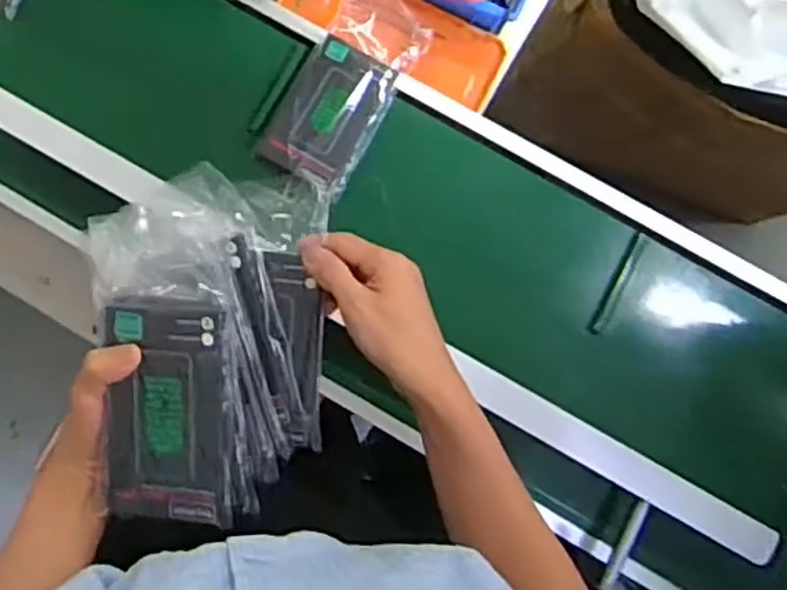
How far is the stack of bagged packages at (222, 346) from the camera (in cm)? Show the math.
Endpoints: (211, 164), (199, 525)
Real size: about 23.7 cm
Size in pixels = sqrt((211 - 199)^2 + (525 - 164)^2) = 361 px
Focal length: about 800 px
Depth = focal length * real size / size in pixels = 800 * 23.7 / 361 = 52.5 cm
